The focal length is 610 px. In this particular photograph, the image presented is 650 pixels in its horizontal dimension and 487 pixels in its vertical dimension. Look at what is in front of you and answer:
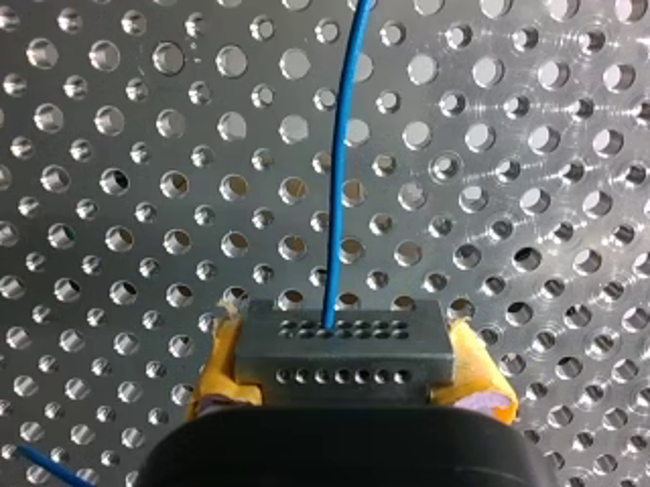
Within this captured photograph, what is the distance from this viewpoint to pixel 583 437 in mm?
230

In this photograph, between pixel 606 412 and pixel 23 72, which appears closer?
pixel 23 72

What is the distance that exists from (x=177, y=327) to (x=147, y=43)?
97mm

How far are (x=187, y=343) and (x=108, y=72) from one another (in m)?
0.10

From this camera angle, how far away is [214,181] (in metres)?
0.21

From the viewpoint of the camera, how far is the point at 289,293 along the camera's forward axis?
22.0 cm

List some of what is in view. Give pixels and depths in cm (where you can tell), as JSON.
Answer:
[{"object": "grey connector", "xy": [344, 341], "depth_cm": 12.3}, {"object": "blue cable", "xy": [342, 153]}]

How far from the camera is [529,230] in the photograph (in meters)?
0.21

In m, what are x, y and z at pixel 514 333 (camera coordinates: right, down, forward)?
(0.068, 0.032, 0.216)

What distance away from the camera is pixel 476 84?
19.3cm

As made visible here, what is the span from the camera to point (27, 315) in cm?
22.4

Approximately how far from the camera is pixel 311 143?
0.659ft

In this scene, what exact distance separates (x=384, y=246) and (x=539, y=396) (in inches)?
3.22

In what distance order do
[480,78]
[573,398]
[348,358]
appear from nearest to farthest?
[348,358] < [480,78] < [573,398]

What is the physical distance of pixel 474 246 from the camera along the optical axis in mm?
209

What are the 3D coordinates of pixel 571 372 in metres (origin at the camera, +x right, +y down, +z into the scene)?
(0.090, 0.047, 0.222)

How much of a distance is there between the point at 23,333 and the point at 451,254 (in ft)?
0.52

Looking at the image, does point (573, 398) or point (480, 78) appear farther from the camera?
point (573, 398)
